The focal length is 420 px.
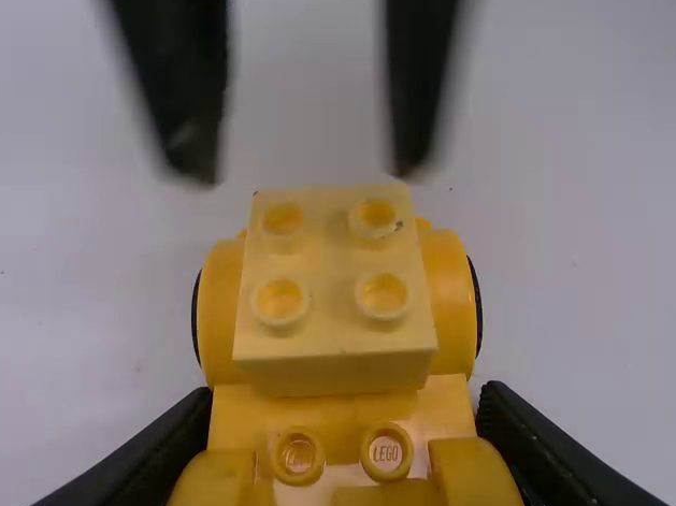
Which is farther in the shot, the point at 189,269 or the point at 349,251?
the point at 189,269

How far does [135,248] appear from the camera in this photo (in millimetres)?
127

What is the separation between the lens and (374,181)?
13.8 cm

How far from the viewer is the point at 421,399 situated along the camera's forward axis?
3.14 inches

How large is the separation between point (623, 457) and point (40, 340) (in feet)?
0.487

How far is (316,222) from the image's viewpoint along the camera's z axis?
74 millimetres

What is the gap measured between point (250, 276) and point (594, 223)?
4.33 inches

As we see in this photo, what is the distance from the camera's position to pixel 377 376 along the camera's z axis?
0.235ft

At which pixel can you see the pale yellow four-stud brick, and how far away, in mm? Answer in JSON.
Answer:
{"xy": [332, 367], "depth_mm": 68}

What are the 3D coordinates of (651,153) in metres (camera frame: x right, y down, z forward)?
(0.108, -0.034, 0.141)

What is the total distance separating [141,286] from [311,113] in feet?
0.275

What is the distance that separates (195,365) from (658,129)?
17.3cm

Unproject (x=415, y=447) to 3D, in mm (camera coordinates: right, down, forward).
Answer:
(14, 36, 76)

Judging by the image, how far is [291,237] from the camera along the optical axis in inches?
2.78

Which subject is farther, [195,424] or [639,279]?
[639,279]

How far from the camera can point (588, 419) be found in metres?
0.098

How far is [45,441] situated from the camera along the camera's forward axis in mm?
100

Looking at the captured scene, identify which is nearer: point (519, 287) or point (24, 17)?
point (519, 287)
